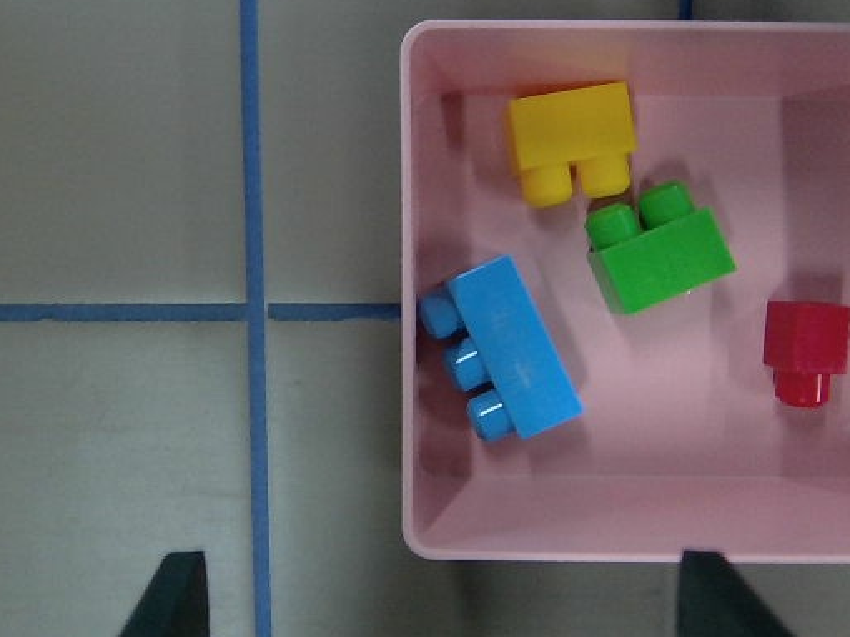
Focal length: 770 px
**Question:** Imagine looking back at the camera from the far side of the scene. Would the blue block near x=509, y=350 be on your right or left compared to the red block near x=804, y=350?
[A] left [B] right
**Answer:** B

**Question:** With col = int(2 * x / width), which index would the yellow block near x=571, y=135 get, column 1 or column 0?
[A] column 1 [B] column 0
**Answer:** A

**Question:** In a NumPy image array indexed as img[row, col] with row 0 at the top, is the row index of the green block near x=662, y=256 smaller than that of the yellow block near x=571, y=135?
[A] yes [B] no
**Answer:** B

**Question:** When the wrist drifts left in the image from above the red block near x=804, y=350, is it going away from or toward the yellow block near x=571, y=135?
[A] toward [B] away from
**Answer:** A

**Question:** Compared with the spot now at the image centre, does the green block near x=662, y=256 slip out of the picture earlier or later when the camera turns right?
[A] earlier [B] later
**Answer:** B

